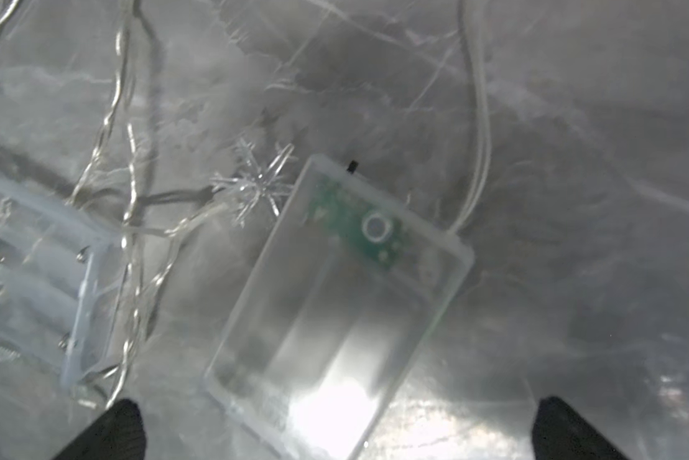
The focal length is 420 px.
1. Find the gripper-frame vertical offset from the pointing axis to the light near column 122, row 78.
5.2 centimetres up
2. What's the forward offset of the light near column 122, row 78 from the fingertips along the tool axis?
9.0 centimetres
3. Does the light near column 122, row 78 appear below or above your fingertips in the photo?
above
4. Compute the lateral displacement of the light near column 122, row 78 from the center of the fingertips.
7.7 centimetres left
